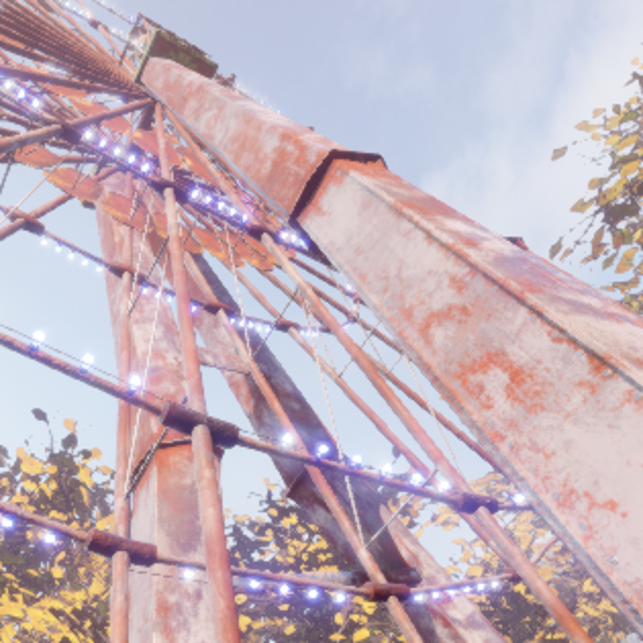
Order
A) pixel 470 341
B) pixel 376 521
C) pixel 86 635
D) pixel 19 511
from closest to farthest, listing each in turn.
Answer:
pixel 470 341
pixel 19 511
pixel 376 521
pixel 86 635

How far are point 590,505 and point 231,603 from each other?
2.55 metres

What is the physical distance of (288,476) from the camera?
595 inches

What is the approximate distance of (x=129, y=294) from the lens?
1285 centimetres

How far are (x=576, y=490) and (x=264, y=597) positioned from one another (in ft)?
112

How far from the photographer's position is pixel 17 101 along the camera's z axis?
12.4 meters

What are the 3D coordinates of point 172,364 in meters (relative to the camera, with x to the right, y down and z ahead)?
(-3.26, 0.96, 13.84)

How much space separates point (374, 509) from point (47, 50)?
1446 centimetres

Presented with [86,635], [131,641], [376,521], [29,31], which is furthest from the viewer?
[86,635]

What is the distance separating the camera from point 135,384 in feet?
20.4

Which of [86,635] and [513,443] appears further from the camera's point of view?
[86,635]

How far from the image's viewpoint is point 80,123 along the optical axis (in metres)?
13.5

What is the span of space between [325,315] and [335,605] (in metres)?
28.9

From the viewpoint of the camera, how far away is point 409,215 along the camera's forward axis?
24.6 feet

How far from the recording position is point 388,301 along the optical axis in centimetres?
708

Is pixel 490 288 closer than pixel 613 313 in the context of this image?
No

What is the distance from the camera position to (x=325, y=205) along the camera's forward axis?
9583 millimetres

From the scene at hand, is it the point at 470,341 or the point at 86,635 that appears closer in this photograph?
the point at 470,341

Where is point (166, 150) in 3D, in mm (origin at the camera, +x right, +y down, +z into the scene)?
(-3691, -3891, 15603)

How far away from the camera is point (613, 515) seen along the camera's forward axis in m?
3.95

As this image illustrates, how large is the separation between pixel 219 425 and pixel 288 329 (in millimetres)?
10047

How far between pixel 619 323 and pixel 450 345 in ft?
4.40

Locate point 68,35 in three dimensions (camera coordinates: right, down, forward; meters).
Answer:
(-7.93, -8.68, 20.87)
